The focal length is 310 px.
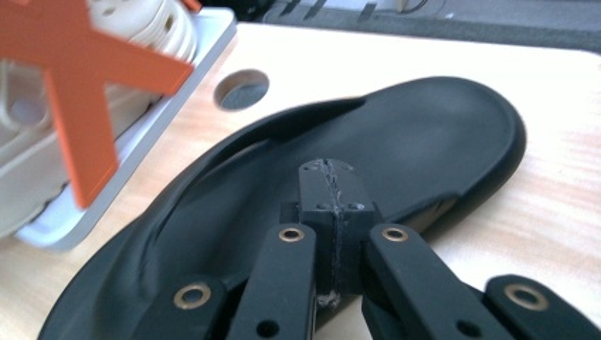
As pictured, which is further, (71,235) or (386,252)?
(71,235)

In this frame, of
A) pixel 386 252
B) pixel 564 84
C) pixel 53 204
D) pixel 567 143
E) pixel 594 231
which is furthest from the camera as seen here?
pixel 53 204

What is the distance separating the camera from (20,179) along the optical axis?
0.648 ft

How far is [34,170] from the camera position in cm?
20.2

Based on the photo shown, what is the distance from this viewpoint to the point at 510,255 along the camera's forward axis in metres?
0.150

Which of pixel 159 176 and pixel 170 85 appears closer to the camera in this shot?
pixel 159 176

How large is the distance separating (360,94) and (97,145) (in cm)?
18.5

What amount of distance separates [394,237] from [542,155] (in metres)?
0.154

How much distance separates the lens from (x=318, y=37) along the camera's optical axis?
27.6cm

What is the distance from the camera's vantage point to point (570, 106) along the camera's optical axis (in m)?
0.187

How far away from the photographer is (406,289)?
0.056 metres

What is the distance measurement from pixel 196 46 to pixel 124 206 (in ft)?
0.501

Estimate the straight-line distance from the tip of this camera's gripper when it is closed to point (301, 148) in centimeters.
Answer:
8.7

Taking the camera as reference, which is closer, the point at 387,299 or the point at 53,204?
the point at 387,299

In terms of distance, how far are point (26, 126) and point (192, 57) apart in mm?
131

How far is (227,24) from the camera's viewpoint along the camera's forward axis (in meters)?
0.298

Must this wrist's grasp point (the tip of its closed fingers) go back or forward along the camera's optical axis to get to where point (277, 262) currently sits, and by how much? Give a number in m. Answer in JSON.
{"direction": "back", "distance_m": 0.049}

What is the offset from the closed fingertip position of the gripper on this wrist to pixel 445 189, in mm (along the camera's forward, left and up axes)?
(31, -59, -3)

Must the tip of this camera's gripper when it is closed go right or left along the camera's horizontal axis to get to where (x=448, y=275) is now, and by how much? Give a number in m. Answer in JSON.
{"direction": "right", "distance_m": 0.020}

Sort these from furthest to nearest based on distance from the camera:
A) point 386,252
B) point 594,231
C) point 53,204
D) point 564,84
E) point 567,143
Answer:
point 53,204, point 564,84, point 567,143, point 594,231, point 386,252

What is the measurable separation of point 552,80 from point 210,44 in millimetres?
268

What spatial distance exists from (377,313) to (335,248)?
18 mm

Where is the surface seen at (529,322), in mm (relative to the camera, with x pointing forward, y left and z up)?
(50, -38, -25)

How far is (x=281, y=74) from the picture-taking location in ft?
0.852

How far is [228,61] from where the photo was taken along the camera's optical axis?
28.5cm

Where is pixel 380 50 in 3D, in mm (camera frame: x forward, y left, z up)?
(250, -66, 97)

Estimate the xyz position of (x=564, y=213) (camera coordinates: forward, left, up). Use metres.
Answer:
(0.156, -0.135, -0.022)
